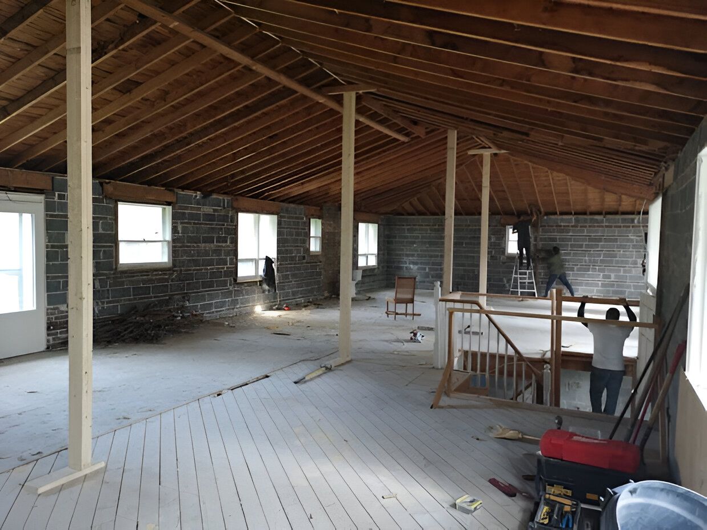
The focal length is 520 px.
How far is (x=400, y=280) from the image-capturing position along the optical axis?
11.6m

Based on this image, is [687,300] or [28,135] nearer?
[687,300]

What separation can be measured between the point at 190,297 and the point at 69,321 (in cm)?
652

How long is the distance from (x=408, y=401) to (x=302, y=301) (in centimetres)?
818

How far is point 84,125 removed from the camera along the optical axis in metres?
3.47

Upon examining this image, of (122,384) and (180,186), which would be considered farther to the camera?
(180,186)

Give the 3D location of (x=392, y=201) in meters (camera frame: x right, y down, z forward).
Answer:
(1.23, -2.02, 16.66)

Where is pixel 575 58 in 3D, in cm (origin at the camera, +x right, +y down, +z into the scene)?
(140, -130, 329)

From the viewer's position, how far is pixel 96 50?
5362mm

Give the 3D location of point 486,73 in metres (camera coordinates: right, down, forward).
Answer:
(1.01, -1.46, 3.99)

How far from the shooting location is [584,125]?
457cm

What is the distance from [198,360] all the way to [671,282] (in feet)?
18.1

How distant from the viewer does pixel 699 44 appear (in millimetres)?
2438

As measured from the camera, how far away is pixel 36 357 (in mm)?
6916

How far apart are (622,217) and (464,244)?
14.9 ft

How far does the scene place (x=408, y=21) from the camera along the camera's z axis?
3.64 metres

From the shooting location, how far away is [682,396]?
3333 mm

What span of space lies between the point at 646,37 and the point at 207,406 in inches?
178

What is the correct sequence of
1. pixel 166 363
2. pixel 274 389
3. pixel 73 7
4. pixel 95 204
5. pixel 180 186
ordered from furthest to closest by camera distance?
pixel 180 186
pixel 95 204
pixel 166 363
pixel 274 389
pixel 73 7

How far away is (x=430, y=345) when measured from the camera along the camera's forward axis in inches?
329

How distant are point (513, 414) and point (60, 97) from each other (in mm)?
6025

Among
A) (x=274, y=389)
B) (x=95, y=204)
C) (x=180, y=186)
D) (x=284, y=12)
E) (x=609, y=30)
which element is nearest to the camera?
(x=609, y=30)
